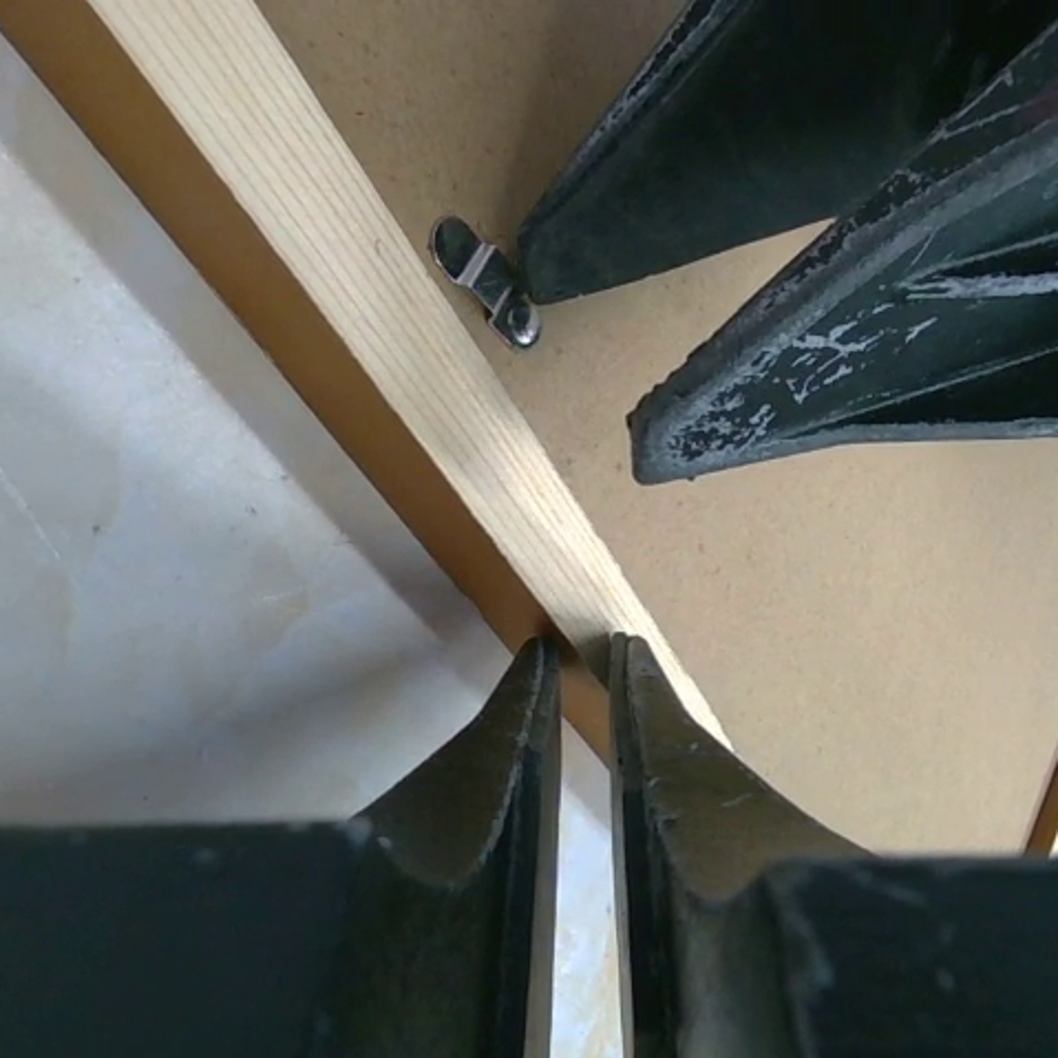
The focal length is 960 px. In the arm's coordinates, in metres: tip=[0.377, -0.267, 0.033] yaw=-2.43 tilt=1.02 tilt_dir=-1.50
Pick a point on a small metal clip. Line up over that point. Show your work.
Small metal clip: at (473, 263)
Where the gripper would land: (583, 654)
Offset right in the picture: about -0.016 m
Offset up in the picture: about 0.058 m
Picture right, in the arm's axes = (cos(yaw), sin(yaw)) = (cos(-2.43), sin(-2.43)) = (-0.757, -0.653)
Picture up, in the arm's axes = (-sin(yaw), cos(yaw)) = (0.653, -0.757)
Move = offset right * picture right + offset up * picture up = -0.016 * (-0.757, -0.653) + 0.058 * (0.653, -0.757) = (0.050, -0.033) m
New position = tip + move = (0.377, -0.267) + (0.050, -0.033) = (0.427, -0.300) m
Distance to move = sqrt(0.050^2 + (-0.033)^2) = 0.060 m
Lined up already (within 0.02 m)? 0.060 >= 0.02, so no
